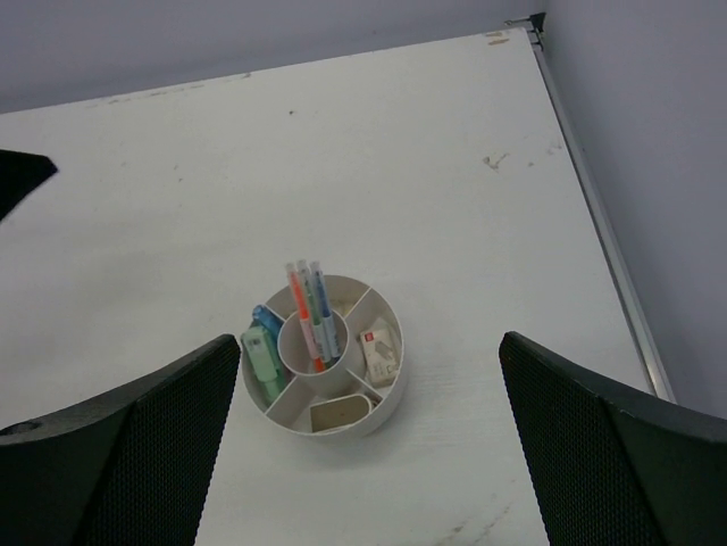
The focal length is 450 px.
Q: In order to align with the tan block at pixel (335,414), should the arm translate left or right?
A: From the hand's current position, the tan block at pixel (335,414) is to the left.
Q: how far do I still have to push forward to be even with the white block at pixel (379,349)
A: Along where the gripper points, the separation between its tips and the white block at pixel (379,349) is 148 millimeters.
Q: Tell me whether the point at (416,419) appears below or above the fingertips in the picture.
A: The point at (416,419) appears below the fingertips in the picture.
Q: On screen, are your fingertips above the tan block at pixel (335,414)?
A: Yes.
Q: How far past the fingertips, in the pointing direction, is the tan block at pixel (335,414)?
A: In the pointing direction, the distance still to close between the jaws and the tan block at pixel (335,414) is 83 millimeters.
